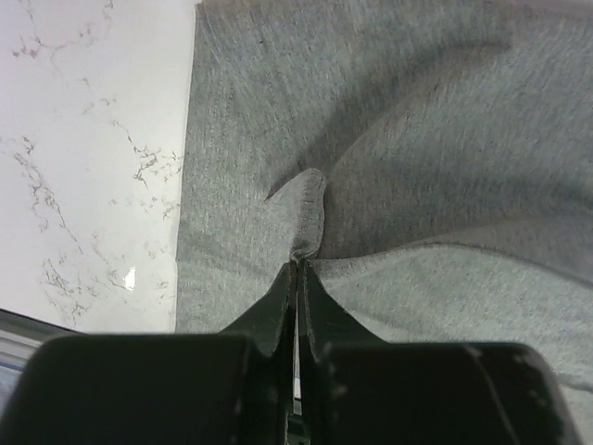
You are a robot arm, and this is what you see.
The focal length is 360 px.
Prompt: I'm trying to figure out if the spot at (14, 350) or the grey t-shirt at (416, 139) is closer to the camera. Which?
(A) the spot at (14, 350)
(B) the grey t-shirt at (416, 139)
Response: B

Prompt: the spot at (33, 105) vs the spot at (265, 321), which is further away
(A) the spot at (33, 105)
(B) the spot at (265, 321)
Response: A

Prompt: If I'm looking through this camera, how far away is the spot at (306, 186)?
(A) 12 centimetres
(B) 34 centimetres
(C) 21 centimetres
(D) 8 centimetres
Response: C

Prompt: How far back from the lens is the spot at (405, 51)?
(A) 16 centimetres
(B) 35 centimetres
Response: A

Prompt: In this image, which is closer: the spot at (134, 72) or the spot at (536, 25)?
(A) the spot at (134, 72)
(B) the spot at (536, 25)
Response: B

